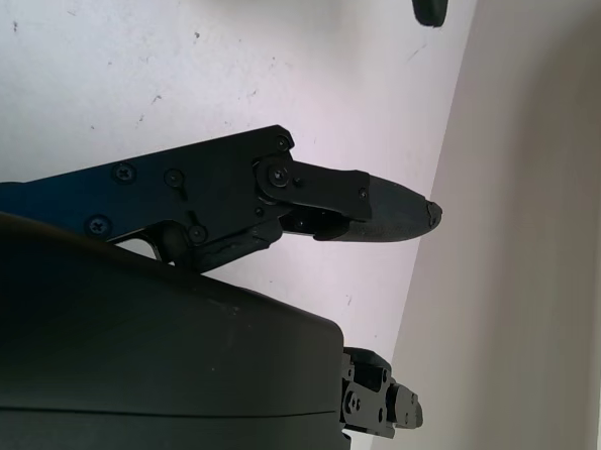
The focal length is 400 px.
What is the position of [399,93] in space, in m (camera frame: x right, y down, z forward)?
(0.130, -0.173, 0.519)

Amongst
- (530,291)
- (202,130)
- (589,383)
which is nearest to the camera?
(202,130)

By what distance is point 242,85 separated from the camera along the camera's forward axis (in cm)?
27.1

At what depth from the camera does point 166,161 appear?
8.0 cm

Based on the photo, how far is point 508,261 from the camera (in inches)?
24.39

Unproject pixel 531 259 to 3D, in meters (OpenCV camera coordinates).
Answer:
(0.361, 0.054, 0.608)

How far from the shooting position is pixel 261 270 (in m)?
0.310

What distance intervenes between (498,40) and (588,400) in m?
0.630

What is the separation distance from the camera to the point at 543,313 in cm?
57.8

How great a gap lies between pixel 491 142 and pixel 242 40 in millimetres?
565

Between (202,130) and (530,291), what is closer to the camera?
(202,130)

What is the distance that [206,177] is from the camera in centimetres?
8.4

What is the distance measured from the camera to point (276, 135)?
9.5cm

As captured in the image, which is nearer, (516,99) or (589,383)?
(589,383)

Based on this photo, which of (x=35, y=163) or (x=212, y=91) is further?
(x=212, y=91)

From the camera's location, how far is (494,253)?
2.071 feet

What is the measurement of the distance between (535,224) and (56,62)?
663 millimetres

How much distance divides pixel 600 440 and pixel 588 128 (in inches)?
18.49

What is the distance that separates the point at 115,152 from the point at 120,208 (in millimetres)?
139

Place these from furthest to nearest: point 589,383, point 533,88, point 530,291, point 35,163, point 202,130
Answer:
point 533,88, point 530,291, point 589,383, point 202,130, point 35,163

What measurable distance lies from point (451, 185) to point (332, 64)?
40.6 centimetres

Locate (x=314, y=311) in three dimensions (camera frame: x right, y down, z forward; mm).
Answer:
(14, 86, 394)

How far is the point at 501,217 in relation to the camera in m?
0.645
